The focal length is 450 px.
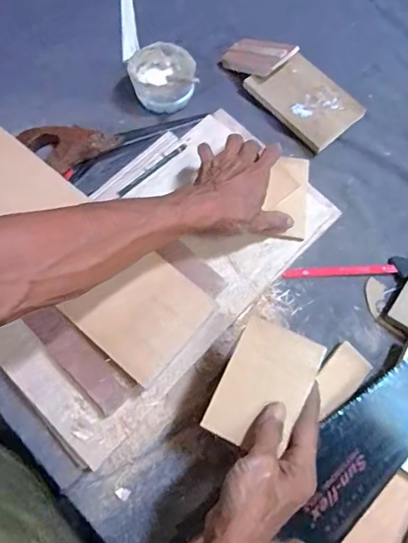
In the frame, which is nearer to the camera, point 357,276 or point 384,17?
point 357,276

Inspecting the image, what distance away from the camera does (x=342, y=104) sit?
0.632 metres

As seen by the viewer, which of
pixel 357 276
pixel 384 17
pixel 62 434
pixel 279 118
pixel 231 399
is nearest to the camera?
pixel 231 399

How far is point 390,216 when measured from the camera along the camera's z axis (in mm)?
600

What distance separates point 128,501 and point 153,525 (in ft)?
0.114

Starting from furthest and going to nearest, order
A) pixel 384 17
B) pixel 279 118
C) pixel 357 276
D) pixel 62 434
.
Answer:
pixel 384 17 → pixel 279 118 → pixel 357 276 → pixel 62 434

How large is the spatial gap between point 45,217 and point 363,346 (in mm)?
393

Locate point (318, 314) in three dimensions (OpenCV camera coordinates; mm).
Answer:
(143, 53, 558)

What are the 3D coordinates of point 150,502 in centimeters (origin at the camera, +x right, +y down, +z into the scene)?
(-5.5, 24.0, 50.1)

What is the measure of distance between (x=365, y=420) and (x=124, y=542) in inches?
10.90

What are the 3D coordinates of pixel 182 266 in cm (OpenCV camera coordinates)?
(-2.5, -0.8, 53.5)

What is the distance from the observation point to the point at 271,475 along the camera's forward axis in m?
0.368

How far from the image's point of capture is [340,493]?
18.37 inches

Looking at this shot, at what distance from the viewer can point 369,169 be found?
61.9 centimetres

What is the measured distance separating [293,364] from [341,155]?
0.335m

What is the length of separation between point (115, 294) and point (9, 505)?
0.221 meters

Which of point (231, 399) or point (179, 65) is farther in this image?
point (179, 65)

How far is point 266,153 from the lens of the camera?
0.514 meters

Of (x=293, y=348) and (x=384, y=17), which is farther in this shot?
(x=384, y=17)

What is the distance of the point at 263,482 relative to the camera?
1.201 feet

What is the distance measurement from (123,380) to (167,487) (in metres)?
0.124

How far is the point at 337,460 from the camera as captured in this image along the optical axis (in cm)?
47.5

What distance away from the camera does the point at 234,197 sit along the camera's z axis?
0.466 meters
